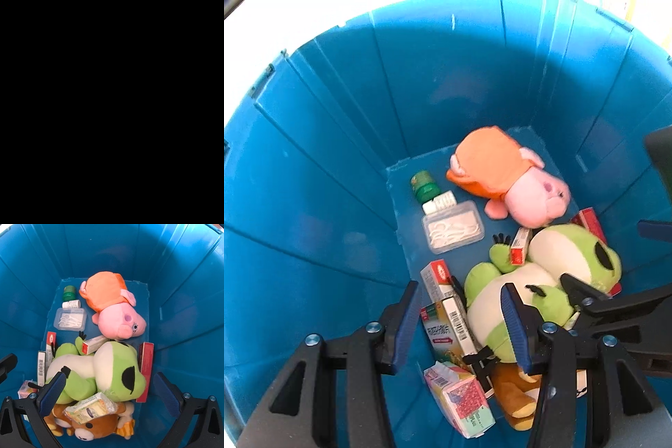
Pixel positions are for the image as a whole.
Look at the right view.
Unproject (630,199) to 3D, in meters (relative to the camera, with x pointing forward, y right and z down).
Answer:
(0.191, 0.228, -0.034)

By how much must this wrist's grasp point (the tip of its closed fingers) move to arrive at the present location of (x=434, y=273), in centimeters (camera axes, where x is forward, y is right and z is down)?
(13.7, -2.3, 2.3)

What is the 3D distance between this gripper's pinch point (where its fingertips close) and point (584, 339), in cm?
8.3

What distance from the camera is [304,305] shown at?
0.356 ft

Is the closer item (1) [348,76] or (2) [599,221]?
(1) [348,76]

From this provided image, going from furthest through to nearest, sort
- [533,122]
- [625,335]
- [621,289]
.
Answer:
[533,122] → [621,289] → [625,335]

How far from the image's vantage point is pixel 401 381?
16.9 cm

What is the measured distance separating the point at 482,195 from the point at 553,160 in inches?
6.88

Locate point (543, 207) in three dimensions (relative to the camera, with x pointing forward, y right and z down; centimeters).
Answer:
(23.3, 11.2, -2.0)

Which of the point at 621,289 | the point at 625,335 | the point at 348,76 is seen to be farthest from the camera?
the point at 621,289

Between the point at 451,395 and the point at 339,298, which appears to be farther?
the point at 451,395

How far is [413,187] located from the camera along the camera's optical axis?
31.9cm

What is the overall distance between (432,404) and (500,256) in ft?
0.69

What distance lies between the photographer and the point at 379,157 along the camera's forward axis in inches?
13.49

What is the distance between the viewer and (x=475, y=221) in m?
0.29

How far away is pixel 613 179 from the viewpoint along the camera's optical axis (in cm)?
21.3

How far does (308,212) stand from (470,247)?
0.22 metres

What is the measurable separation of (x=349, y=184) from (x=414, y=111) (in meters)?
0.15

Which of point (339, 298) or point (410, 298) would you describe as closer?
point (410, 298)

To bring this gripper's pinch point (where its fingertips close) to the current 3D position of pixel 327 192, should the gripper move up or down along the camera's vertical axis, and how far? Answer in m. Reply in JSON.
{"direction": "up", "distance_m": 0.071}

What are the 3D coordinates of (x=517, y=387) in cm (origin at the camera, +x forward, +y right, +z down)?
(18.1, 7.9, 18.9)

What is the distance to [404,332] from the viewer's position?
0.250ft

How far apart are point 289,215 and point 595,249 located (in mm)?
281

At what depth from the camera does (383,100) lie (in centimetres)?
24.7

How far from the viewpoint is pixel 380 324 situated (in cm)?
7.5

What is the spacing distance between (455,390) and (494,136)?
11.65 inches

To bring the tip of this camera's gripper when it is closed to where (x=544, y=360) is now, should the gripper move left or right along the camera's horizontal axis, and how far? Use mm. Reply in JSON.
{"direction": "right", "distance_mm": 26}
